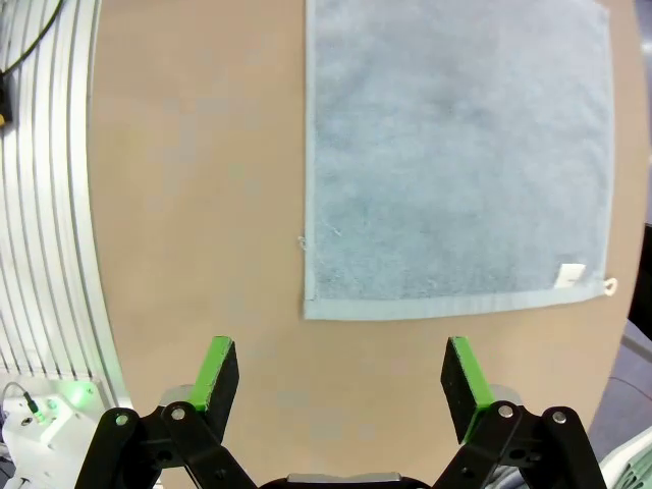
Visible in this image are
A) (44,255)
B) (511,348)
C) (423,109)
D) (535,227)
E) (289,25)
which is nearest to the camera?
(289,25)

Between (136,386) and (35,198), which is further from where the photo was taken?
(35,198)

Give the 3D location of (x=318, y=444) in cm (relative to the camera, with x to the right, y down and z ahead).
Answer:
(-0.9, 19.3, 33.8)

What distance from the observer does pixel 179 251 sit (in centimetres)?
27.5

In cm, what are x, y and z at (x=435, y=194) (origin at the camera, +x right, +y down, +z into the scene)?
(8.9, -4.8, 29.3)

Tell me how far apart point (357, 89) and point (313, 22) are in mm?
64

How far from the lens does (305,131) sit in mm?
268

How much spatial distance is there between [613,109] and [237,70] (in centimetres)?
39.0

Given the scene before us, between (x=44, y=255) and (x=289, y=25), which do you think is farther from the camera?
(x=44, y=255)

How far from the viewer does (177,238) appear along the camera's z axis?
0.27 metres

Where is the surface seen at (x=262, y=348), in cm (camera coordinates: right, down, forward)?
(-5.5, 8.2, 30.4)

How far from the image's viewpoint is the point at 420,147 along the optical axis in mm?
282

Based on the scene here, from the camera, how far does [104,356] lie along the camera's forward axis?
42.8 cm

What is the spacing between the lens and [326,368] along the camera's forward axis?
316 millimetres

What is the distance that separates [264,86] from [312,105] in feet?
0.13

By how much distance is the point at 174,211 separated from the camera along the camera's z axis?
0.878 ft

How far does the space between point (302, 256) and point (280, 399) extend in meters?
0.14

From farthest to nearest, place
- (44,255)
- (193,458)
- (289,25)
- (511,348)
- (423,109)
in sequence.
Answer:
(44,255), (511,348), (423,109), (289,25), (193,458)

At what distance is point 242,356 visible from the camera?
0.30 metres

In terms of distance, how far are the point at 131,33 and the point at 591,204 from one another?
1.510ft

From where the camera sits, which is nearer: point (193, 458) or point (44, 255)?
point (193, 458)

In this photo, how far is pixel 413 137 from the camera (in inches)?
11.00

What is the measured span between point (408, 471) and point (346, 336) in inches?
7.94
